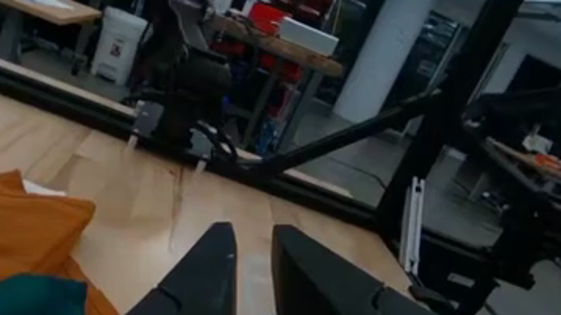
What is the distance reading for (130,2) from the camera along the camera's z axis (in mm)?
4797

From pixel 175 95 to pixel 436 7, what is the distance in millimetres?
5444

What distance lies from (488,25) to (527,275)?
0.436 m

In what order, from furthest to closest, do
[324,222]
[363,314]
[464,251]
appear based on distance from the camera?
1. [464,251]
2. [324,222]
3. [363,314]

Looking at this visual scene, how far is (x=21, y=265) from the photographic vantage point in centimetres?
34.9

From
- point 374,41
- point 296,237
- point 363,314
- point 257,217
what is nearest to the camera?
point 363,314

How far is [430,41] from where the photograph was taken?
5.683m

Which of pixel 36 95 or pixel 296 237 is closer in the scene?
pixel 296 237

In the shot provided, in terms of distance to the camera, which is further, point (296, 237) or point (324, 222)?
point (324, 222)

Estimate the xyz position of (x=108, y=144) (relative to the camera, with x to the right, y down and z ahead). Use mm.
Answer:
(-245, -19, 695)

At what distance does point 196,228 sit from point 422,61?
17.997 ft

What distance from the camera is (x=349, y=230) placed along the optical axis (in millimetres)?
814

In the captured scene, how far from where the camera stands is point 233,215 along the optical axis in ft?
2.134

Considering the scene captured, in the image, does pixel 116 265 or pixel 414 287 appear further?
pixel 414 287

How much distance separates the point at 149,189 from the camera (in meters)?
0.608

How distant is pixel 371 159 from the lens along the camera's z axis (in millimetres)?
4431

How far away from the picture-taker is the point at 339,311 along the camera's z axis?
6.9 centimetres

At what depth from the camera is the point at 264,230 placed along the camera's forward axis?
652 mm

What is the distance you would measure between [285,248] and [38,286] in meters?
0.294

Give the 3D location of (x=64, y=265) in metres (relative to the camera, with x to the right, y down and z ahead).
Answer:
(-0.174, 0.088, 0.388)

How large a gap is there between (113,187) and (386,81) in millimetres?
5329

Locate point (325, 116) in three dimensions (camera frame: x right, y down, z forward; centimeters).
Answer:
(46.6, -44.4, 559.4)

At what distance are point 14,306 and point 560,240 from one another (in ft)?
2.883
